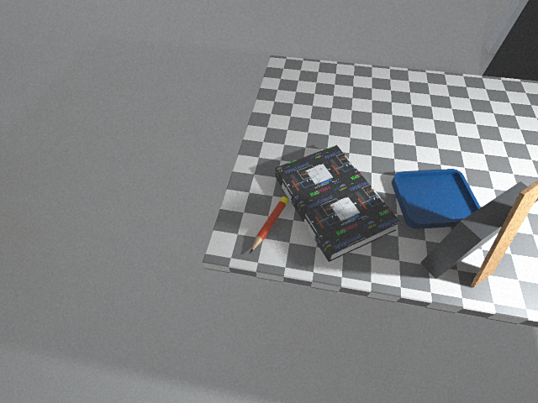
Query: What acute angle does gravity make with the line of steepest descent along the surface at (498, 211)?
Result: 90°
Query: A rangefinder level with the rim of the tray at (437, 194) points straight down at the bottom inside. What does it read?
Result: 11 millimetres
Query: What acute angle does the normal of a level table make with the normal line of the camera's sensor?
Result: 34°
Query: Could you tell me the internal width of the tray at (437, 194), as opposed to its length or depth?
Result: 105 millimetres
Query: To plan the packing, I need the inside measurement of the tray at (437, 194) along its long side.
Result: 122 millimetres
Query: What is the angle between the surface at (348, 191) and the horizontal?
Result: 0°
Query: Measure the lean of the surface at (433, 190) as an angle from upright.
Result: 90°
